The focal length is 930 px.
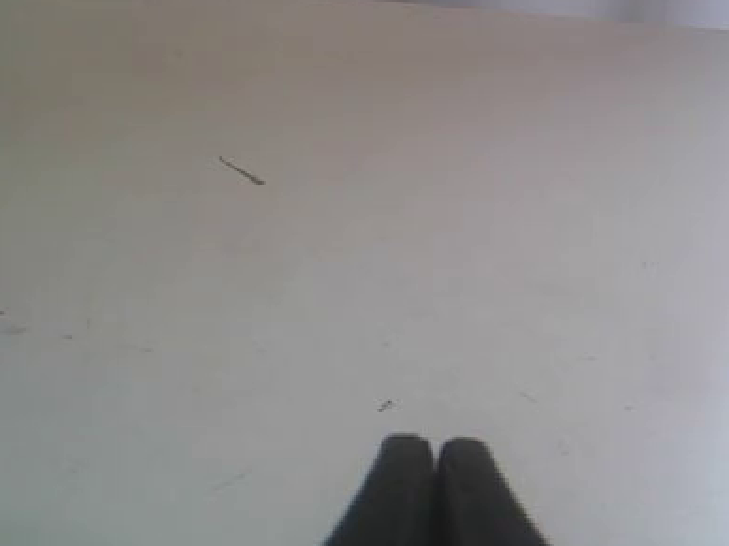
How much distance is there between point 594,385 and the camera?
32.8cm

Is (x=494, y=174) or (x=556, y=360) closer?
(x=556, y=360)

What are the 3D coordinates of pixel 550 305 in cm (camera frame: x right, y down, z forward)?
(7.4, 1.3, 36.6)

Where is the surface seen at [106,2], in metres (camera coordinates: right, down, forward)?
(-0.163, -0.172, 0.604)

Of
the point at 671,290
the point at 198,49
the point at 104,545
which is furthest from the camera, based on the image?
the point at 198,49

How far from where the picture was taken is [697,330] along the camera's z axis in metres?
0.358

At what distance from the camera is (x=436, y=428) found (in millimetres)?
307

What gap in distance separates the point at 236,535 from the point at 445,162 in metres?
0.241

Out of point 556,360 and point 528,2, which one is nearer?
point 556,360

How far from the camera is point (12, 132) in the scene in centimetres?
45.9

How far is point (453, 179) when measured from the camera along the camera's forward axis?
0.444m

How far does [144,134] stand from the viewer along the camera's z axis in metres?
0.464

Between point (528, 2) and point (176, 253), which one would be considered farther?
point (528, 2)

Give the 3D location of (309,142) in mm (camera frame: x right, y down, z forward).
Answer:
(-27, -66, 468)

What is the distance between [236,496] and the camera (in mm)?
280

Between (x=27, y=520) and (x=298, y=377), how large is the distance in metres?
0.095

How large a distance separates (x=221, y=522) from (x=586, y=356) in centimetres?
14.7

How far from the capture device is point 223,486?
0.930 ft

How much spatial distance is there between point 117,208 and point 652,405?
236 mm

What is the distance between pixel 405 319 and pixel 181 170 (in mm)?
146

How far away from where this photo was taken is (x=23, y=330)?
340 millimetres

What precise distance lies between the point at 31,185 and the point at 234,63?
16.4cm

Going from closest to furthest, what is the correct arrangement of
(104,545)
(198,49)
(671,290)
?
(104,545) → (671,290) → (198,49)
